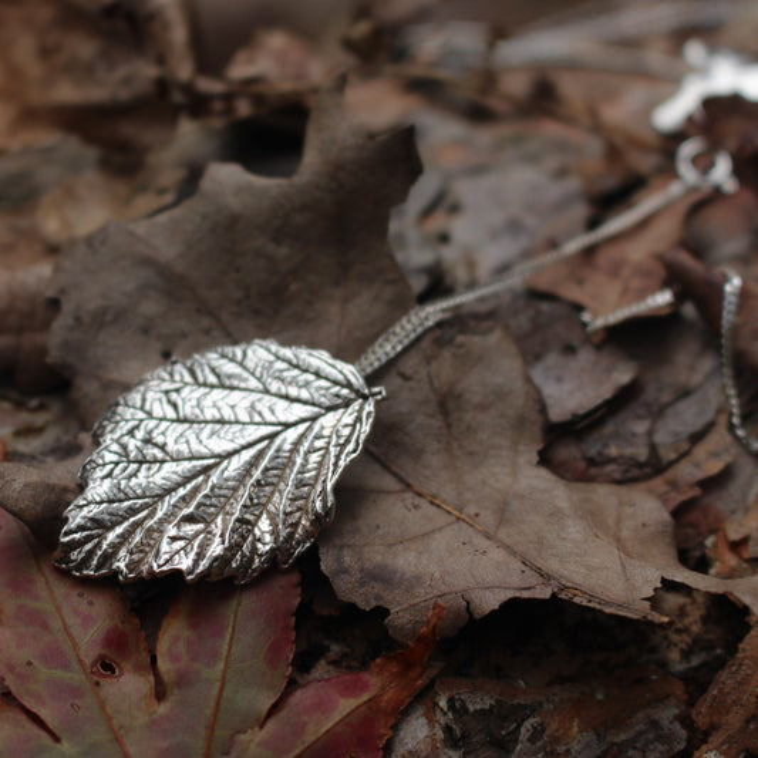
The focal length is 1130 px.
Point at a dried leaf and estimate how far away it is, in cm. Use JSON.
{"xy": [241, 266], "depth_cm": 14.9}
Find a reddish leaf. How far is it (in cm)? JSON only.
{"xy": [346, 708], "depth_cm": 11.9}
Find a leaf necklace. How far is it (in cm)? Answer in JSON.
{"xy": [262, 434], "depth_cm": 13.4}
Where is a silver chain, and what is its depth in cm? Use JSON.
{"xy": [558, 253], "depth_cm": 16.8}
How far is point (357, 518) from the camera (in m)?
0.131
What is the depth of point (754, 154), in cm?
17.7
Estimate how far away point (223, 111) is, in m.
0.189
